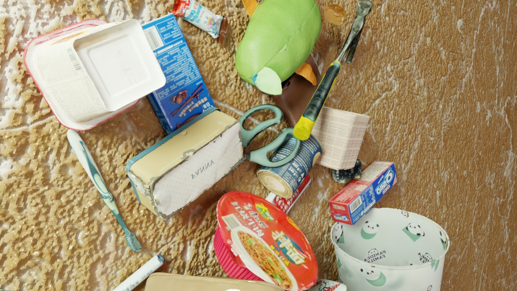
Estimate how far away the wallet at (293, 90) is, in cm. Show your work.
Edge pixels: (315, 62), (276, 105)
Physical span ≈ 11.2 cm
Span in the image = √((315 - 276)² + (105 - 62)²) = 58 px
Focal length ≈ 370 px
Distance = focal length · physical span / span in the image = 370 · 11.2 / 58 = 71.4 cm
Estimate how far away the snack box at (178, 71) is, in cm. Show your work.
Edge pixels: (145, 23), (188, 121)
Physical span ≈ 15.2 cm
Span in the image = √((188 - 145)² + (121 - 23)²) = 107 px
Distance = focal length · physical span / span in the image = 370 · 15.2 / 107 = 52.6 cm
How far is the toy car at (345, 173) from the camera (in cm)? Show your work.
Edge pixels: (333, 179), (361, 167)
Physical span ≈ 6.9 cm
Span in the image = √((361 - 333)² + (179 - 167)²) = 30 px
Distance = focal length · physical span / span in the image = 370 · 6.9 / 30 = 85.1 cm
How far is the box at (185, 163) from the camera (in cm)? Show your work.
Edge pixels: (135, 195), (240, 125)
Physical span ≈ 18.0 cm
Span in the image = √((240 - 135)² + (195 - 125)²) = 126 px
Distance = focal length · physical span / span in the image = 370 · 18.0 / 126 = 52.9 cm
